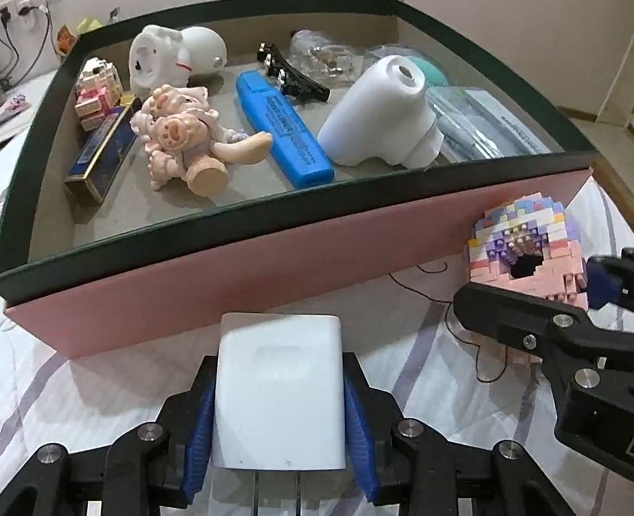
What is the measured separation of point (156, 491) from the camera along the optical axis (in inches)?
2.21

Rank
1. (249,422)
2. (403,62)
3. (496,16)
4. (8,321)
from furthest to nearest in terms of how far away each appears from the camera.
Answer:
1. (496,16)
2. (403,62)
3. (8,321)
4. (249,422)

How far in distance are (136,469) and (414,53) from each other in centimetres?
28.3

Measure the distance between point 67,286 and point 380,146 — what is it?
0.143 m

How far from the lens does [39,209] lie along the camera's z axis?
0.108 meters

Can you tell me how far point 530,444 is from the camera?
0.110 meters

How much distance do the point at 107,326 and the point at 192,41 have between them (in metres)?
0.189

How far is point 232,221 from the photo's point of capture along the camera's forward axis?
0.090 m

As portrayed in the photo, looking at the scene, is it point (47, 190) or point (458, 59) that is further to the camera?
point (458, 59)

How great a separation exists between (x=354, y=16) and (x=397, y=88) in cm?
18.2

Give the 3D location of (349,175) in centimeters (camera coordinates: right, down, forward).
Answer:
(1.7, -4.2, 17.4)

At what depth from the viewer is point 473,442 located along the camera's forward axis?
11.1 cm

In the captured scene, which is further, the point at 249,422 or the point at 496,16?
the point at 496,16

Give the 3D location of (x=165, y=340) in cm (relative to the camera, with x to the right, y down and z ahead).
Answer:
(-5.7, 3.1, 12.0)

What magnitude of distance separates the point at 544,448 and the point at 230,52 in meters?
0.328

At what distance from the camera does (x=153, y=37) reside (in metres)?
0.164

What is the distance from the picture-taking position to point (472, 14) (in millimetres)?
1202

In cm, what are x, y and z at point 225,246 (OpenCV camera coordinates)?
(-2.5, -0.3, 9.4)

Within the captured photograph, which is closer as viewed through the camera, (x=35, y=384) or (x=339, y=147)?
(x=35, y=384)

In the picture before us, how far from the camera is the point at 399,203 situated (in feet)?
0.358

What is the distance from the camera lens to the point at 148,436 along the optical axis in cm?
6.7

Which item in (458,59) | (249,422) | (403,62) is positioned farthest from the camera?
(458,59)
